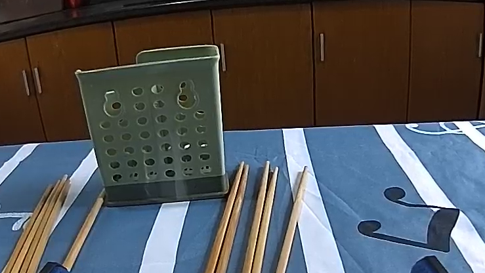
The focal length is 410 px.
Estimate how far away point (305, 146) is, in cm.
50.5
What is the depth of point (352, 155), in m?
0.47
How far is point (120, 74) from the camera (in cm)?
34.3
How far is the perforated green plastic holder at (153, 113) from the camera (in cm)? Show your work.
Actual size ≈ 12.6 cm
Edge pixels: (91, 133), (221, 119)
Size in pixels = √((221 - 91)² + (133 - 119)²) = 131 px
Distance = focal length × actual size / size in pixels = 410 × 12.6 / 131 = 39.4 cm
